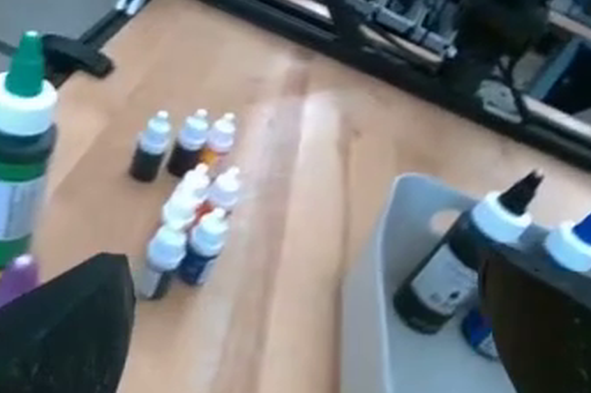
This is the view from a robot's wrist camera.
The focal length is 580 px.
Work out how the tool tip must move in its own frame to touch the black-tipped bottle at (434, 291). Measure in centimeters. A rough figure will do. right 9, down 13 and forward 19
